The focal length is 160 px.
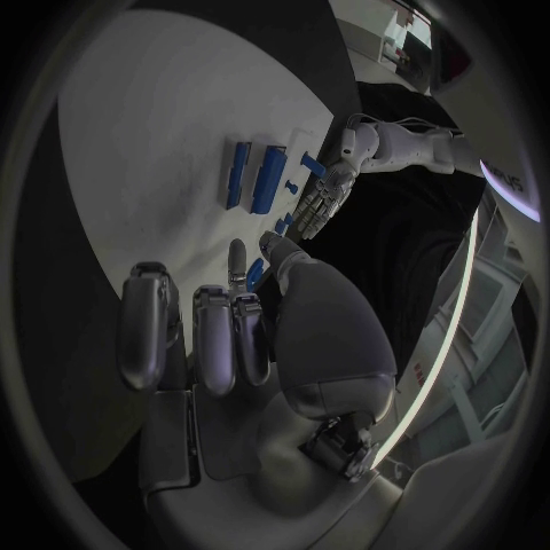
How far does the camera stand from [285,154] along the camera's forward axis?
190mm

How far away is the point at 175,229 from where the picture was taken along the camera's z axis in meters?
0.12

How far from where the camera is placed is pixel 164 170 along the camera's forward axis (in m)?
0.08

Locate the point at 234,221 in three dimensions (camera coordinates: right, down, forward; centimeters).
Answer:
(-4.7, -5.5, 19.0)

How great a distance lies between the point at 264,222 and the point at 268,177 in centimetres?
12.7

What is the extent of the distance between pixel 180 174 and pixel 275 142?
119 mm

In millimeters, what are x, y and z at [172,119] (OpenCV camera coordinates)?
(-59, -74, 62)

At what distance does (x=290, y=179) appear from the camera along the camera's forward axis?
0.25 metres

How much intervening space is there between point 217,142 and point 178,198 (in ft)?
0.15

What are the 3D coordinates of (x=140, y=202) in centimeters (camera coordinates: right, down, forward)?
(-8.4, -3.8, 7.4)

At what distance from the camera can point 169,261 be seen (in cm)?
12.6

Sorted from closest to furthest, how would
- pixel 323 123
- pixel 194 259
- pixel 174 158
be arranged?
pixel 174 158 < pixel 194 259 < pixel 323 123

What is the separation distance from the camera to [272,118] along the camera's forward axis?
0.426 feet

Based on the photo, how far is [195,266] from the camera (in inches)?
6.57

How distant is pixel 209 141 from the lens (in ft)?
0.31

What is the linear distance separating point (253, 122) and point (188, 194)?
0.261 ft

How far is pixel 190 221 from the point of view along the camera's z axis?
0.414 feet

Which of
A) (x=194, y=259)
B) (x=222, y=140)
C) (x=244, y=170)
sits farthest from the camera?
(x=194, y=259)

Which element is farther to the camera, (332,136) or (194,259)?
(332,136)

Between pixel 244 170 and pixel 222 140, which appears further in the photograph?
pixel 244 170

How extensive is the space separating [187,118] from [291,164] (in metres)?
0.18

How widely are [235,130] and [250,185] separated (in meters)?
0.05
